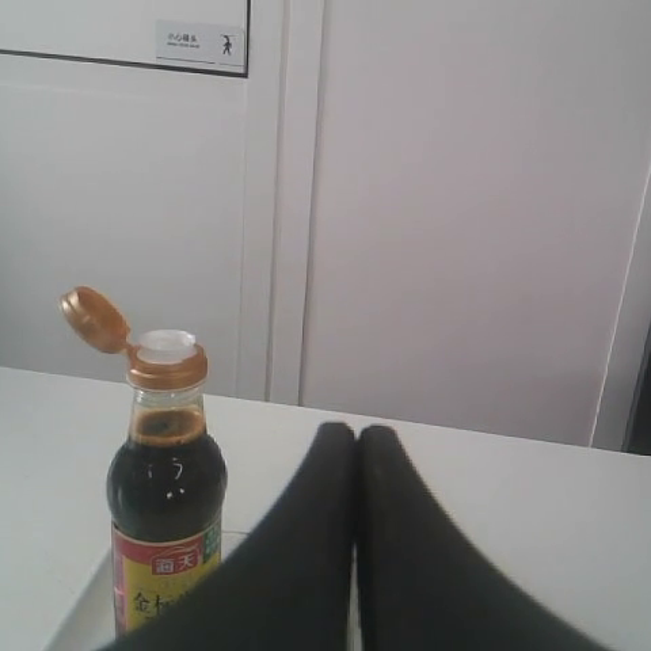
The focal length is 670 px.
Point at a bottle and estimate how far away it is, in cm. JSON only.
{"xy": [166, 502], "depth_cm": 36.2}
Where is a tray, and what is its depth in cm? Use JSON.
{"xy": [84, 608], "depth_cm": 48.4}
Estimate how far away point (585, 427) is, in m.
1.259
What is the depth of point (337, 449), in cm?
10.3
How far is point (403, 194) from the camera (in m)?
1.183
